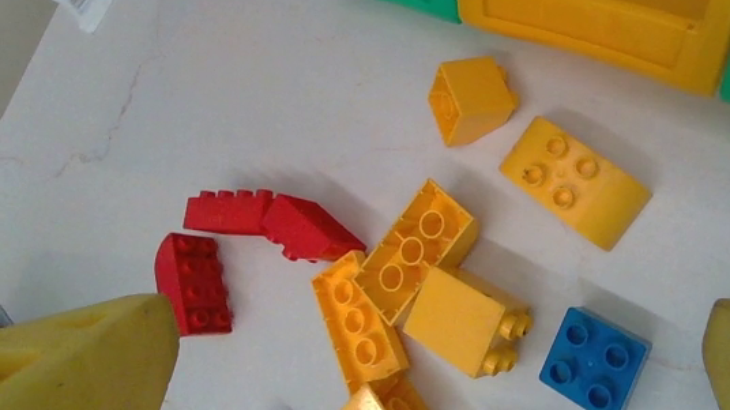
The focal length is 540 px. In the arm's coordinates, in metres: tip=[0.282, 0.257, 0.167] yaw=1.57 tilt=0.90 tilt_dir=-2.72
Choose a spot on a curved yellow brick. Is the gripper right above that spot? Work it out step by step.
Curved yellow brick: pixel (575, 180)
Going straight down, the gripper lands at: (599, 320)
Gap right in the image ≈ -0.004 m
Gap up in the image ≈ 0.057 m
Image right, in the arm's axes = (cos(yaw), sin(yaw)) = (cos(1.57), sin(1.57)) = (0.001, 1.000)
Image up, in the arm's axes = (-sin(yaw), cos(yaw)) = (-1.000, 0.001)
Move = gap right * image right + gap up * image up = -0.004 * (0.001, 1.000) + 0.057 * (-1.000, 0.001) = (-0.057, -0.004) m
Target = tip + move = (0.282, 0.257) + (-0.057, -0.004) = (0.225, 0.253) m
Length of the move = sqrt((-0.057)^2 + (-0.004)^2) = 0.057 m
Lined up (within 0.02 m)? 0.057 >= 0.02, so no
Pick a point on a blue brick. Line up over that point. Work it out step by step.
Blue brick: pixel (594, 348)
Going straight down, the gripper lands at: (599, 320)
Gap right in the image ≈ -0.002 m
Gap up in the image ≈ -0.010 m
Image right, in the arm's axes = (cos(yaw), sin(yaw)) = (cos(1.57), sin(1.57)) = (0.001, 1.000)
Image up, in the arm's axes = (-sin(yaw), cos(yaw)) = (-1.000, 0.001)
Move = gap right * image right + gap up * image up = -0.002 * (0.001, 1.000) + (-0.010) * (-1.000, 0.001) = (0.010, -0.002) m
Target = tip + move = (0.282, 0.257) + (0.010, -0.002) = (0.292, 0.255) m
Length of the move = sqrt(0.010^2 + (-0.002)^2) = 0.010 m
Lined up already (within 0.02 m)? 0.010 < 0.02, so yes
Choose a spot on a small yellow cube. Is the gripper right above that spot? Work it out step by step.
Small yellow cube: pixel (470, 97)
Going straight down, the gripper lands at: (599, 320)
Gap right in the image ≈ -0.048 m
Gap up in the image ≈ 0.100 m
Image right, in the arm's axes = (cos(yaw), sin(yaw)) = (cos(1.57), sin(1.57)) = (0.001, 1.000)
Image up, in the arm's axes = (-sin(yaw), cos(yaw)) = (-1.000, 0.001)
Move = gap right * image right + gap up * image up = -0.048 * (0.001, 1.000) + 0.100 * (-1.000, 0.001) = (-0.100, -0.048) m
Target = tip + move = (0.282, 0.257) + (-0.100, -0.048) = (0.182, 0.209) m
Length of the move = sqrt((-0.100)^2 + (-0.048)^2) = 0.111 m
Lined up (within 0.02 m)? 0.111 >= 0.02, so no
